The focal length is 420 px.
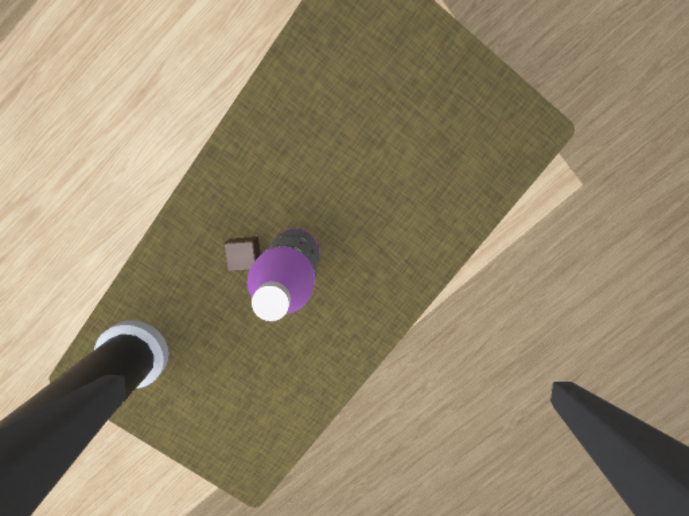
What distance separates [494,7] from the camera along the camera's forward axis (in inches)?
47.84

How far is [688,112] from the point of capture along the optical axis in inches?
50.61

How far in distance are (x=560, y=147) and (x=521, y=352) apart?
110.7 cm

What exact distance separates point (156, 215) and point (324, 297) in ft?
0.77

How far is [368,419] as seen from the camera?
1.50 metres

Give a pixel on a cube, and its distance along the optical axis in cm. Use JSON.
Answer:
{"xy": [241, 253], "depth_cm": 49.9}

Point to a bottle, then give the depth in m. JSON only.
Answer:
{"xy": [284, 274], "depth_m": 0.368}

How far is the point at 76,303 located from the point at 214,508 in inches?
53.70

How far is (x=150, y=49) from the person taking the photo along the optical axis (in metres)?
0.48

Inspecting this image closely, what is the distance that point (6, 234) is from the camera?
0.53 meters

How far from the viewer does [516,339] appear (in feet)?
4.73

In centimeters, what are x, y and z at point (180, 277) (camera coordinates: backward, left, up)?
(-54.1, 21.2, -2.5)

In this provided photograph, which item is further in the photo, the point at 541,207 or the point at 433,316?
the point at 433,316

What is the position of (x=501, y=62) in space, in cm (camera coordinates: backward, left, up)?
(-49.0, -18.4, 23.0)

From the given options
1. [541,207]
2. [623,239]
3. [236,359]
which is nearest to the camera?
[541,207]

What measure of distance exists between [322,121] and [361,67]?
76 mm

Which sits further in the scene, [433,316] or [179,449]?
[433,316]

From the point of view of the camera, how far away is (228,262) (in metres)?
0.50

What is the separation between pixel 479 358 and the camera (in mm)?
1454
